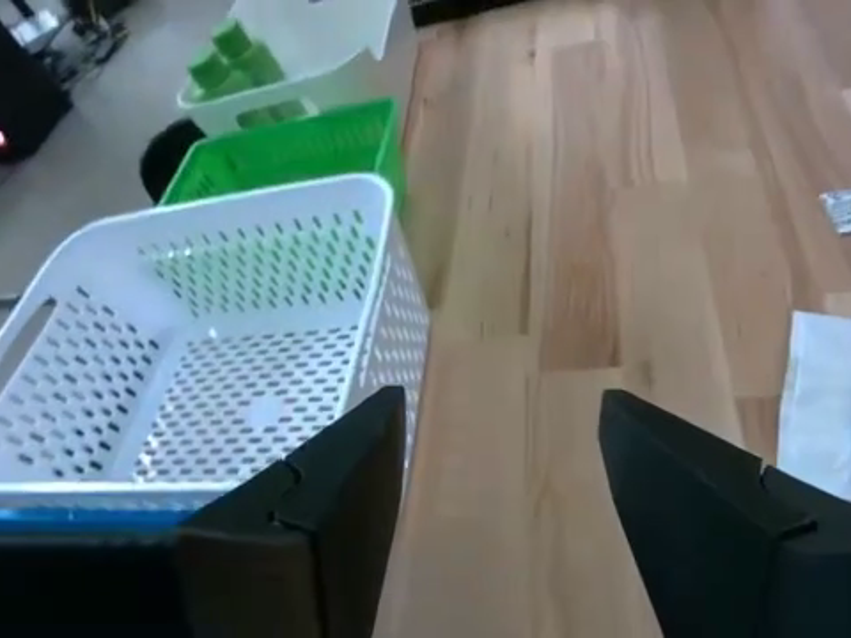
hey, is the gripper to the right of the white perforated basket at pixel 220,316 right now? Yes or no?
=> Yes
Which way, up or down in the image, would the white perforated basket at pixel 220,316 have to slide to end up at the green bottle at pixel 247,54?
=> Up
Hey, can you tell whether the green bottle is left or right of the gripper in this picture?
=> Left
